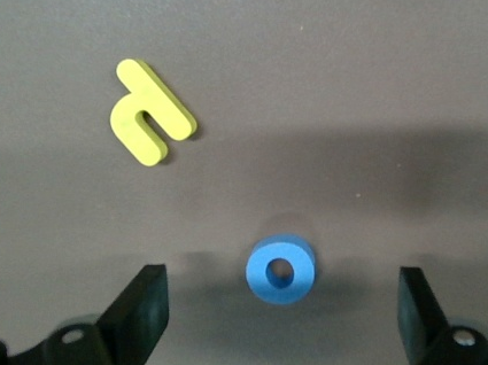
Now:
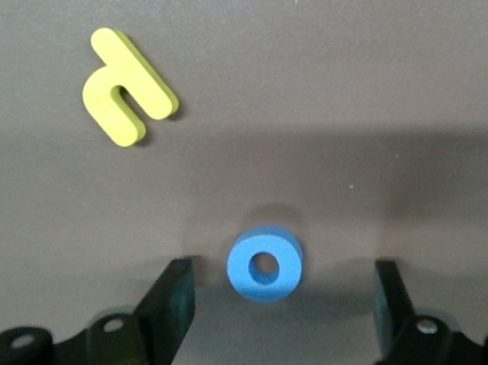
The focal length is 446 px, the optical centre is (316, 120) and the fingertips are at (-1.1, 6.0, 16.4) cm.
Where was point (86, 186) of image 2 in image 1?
[114, 202]
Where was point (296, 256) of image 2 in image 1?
[309, 261]
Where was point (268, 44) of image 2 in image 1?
[276, 67]
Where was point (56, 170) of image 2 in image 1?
[87, 188]
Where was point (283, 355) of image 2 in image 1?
[300, 352]
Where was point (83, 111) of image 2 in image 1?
[110, 135]
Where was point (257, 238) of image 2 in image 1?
[273, 245]
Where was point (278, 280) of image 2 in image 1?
[293, 283]
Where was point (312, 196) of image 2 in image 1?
[322, 204]
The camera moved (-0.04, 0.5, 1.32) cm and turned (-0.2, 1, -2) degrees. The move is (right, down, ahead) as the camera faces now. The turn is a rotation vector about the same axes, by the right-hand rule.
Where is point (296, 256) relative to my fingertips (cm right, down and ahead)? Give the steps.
In image 1: (309, 261)
Lens distortion: small
Corrected for the turn = (309, 261) rotated by (0.2, -1, 2) degrees = (296, 259)
Shift in y = 259 - 256 = 3 px, too small to triangulate
Depth by eye ≈ 14.7 cm
Right of the camera = (x - centre x) × depth / focal length = (296 - 316) × 14.7 / 446 = -0.7 cm
Down from the camera = (y - centre y) × depth / focal length = (256 - 120) × 14.7 / 446 = 4.5 cm
From the fingertips = (right, down, depth) - fingertips = (-0.7, 4.5, 14.7) - (-1.1, 6.0, 16.4) = (0.4, -1.5, -1.7) cm
Between the fingers? maybe
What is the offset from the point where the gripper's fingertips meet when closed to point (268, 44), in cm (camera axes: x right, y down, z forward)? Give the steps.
In image 1: (276, 67)
Lens distortion: small
Corrected for the turn = (276, 67) rotated by (0.2, -1, 2) degrees = (270, 64)
Shift in y = 64 - 44 = 20 px
Pixels from centre = 64 - 120 = -56 px
Depth = (focal length × move down - pixels from centre × move ahead) / shift = (446 × 0.5 - (-56) × 1.32) / 20 = (223 - (-73.92)) / 20 = 296.92 / 20 = 14.8 cm
Right of the camera = (x - centre x) × depth / focal length = (268 - 316) × 14.8 / 446 = -1.6 cm
Down from the camera = (y - centre y) × depth / focal length = (44 - 120) × 14.8 / 446 = -2.5 cm
From the fingertips = (right, down, depth) - fingertips = (-1.6, -2.5, 14.8) - (-1.1, 6.0, 16.4) = (-0.5, -8.5, -1.6) cm
Between the fingers? no
